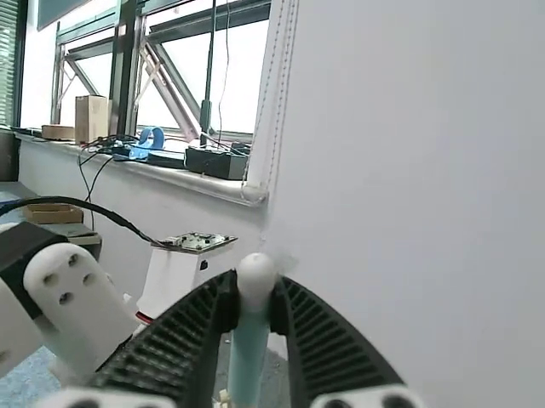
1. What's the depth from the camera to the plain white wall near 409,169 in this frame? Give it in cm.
~49 cm.
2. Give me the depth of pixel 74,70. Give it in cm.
~162 cm.
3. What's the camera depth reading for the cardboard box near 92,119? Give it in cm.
~118 cm.
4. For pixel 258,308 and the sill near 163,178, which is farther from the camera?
The sill near 163,178.
